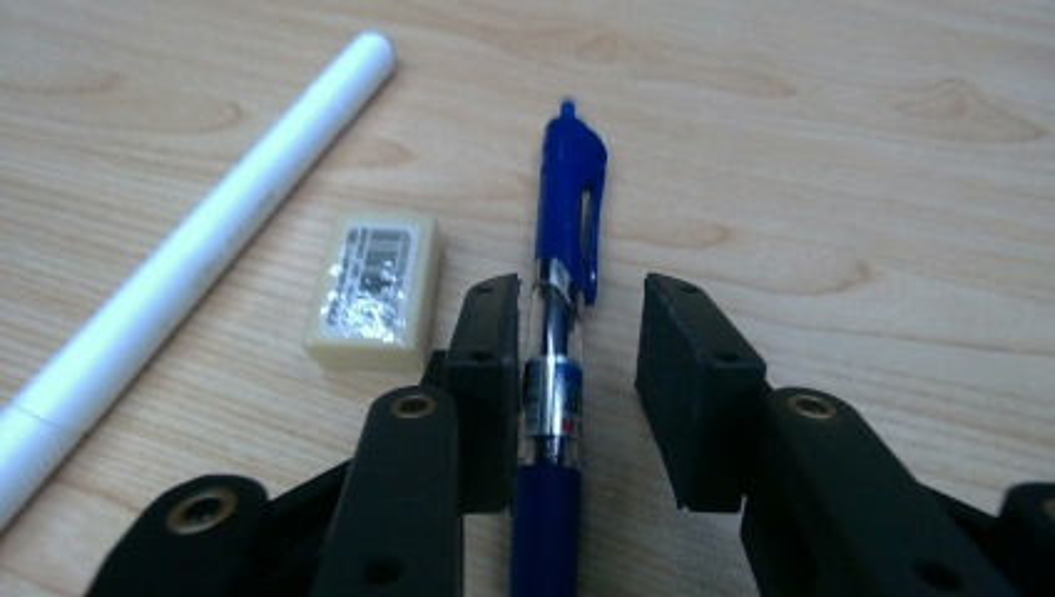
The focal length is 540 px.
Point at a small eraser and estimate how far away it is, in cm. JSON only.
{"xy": [371, 304], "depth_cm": 10.7}
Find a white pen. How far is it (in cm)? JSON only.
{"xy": [55, 409], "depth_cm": 9.9}
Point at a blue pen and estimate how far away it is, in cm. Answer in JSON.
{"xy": [543, 565], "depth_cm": 8.8}
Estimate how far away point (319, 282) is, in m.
0.11
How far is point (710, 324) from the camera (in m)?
0.08
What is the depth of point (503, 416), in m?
0.07
